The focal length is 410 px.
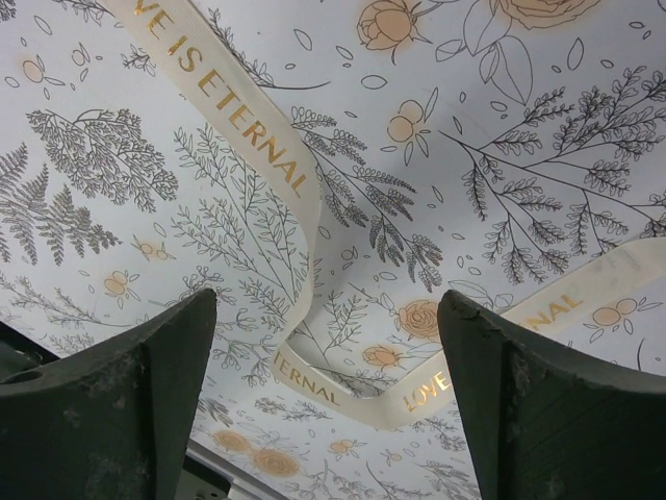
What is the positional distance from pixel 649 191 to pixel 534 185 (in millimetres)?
44

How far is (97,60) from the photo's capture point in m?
0.171

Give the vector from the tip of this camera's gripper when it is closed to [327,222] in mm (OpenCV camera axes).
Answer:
(0, -32, 47)

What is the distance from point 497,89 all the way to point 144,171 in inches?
6.37

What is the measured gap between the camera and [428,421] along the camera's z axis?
268mm

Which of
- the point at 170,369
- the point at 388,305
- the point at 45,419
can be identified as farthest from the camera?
the point at 388,305

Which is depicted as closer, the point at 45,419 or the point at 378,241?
the point at 45,419

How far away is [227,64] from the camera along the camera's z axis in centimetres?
16.3

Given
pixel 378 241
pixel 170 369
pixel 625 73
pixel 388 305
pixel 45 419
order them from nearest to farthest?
pixel 45 419 < pixel 170 369 < pixel 625 73 < pixel 378 241 < pixel 388 305

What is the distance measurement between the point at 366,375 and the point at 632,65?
0.199 m

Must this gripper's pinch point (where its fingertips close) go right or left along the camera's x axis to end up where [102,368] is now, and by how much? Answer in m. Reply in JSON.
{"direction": "left", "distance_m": 0.043}

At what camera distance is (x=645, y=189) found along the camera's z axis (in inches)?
6.38

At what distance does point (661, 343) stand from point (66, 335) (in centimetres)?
36.1

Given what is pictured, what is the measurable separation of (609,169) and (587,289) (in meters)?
0.061

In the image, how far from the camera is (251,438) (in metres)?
0.316

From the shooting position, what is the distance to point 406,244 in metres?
0.196

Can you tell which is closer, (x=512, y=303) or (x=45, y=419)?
(x=45, y=419)

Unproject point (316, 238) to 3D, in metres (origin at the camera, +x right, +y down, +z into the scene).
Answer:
(-0.007, -0.007, 0.202)

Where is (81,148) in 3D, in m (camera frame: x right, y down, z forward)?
(-0.121, -0.050, 0.196)

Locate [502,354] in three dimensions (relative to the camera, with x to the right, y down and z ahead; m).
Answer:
(0.040, 0.024, 0.095)

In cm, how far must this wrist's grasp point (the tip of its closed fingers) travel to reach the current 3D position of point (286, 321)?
9.3

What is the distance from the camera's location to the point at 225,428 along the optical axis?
1.033ft

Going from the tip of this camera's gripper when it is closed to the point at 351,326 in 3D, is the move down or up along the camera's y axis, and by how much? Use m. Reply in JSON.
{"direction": "down", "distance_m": 0.025}

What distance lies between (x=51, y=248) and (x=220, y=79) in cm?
15.5

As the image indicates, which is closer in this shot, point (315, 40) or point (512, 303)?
point (315, 40)

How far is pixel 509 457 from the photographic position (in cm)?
9.2

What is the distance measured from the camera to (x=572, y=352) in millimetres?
89
